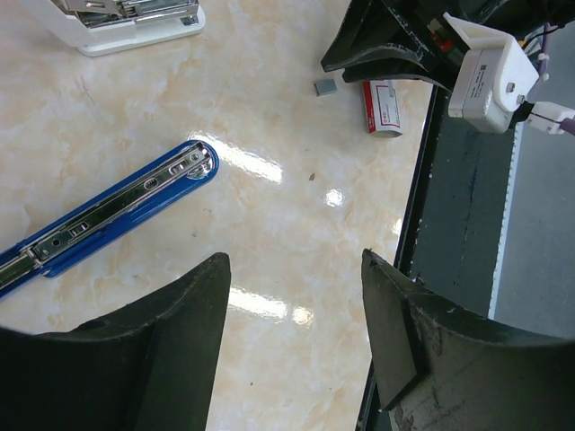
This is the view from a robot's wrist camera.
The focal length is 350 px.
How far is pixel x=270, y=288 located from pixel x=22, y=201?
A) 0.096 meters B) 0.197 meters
B
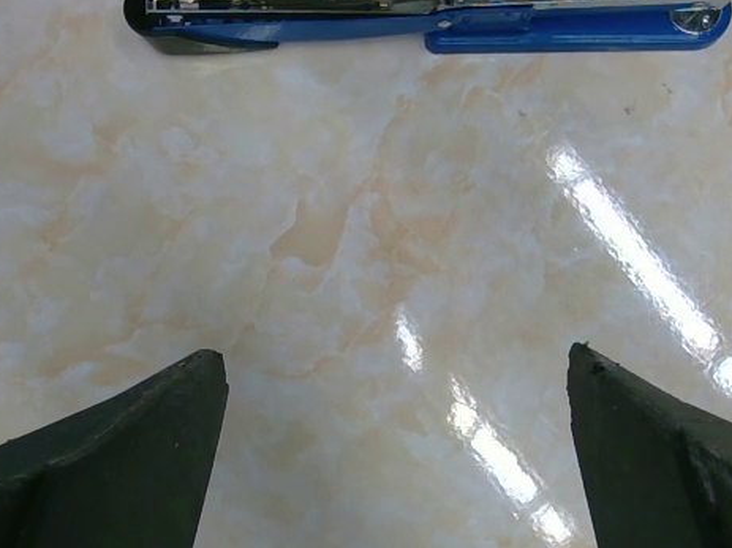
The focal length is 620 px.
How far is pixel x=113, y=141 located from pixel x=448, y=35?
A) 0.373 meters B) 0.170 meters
B
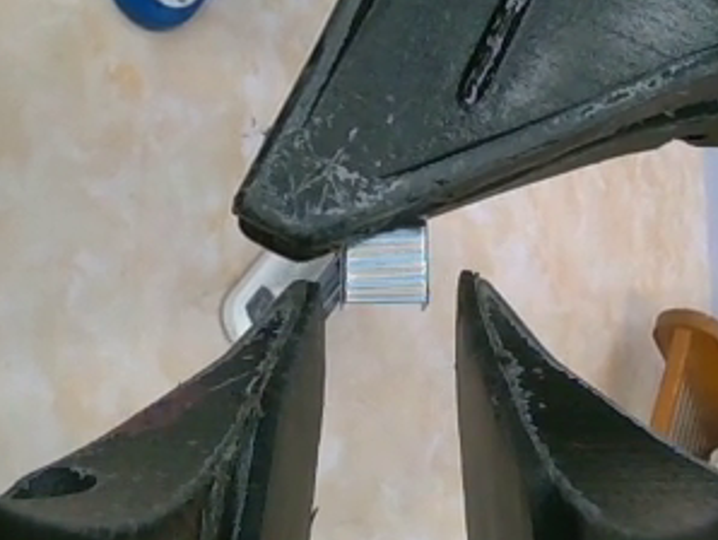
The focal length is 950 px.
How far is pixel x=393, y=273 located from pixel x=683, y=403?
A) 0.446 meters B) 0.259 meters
A
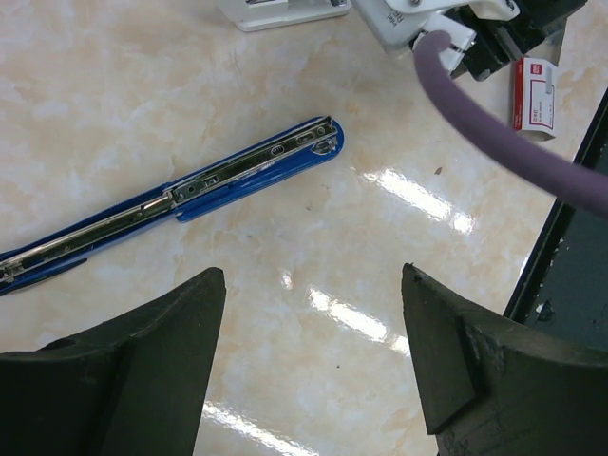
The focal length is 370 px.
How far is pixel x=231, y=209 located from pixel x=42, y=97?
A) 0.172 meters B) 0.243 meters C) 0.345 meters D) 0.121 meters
A
